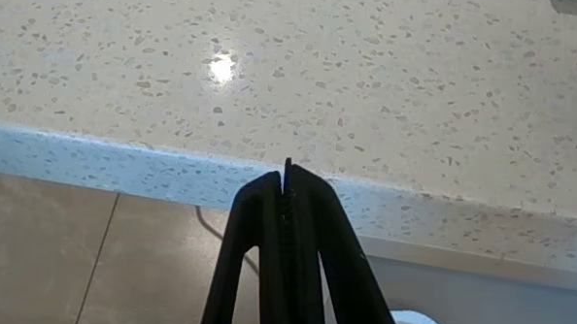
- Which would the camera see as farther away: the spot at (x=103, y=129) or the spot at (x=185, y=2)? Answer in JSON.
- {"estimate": "spot at (x=185, y=2)"}
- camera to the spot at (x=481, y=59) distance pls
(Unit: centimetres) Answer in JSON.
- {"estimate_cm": 29.2}
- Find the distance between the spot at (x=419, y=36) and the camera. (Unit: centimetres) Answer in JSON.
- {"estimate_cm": 29.6}
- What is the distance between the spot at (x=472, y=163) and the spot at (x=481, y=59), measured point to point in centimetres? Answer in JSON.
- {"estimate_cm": 5.6}
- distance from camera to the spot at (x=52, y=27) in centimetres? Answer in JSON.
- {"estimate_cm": 28.5}
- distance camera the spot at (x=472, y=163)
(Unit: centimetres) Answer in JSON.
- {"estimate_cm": 26.3}
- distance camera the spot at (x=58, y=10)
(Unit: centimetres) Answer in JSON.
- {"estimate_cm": 29.1}
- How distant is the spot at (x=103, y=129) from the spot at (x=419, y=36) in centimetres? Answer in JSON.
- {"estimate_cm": 14.7}
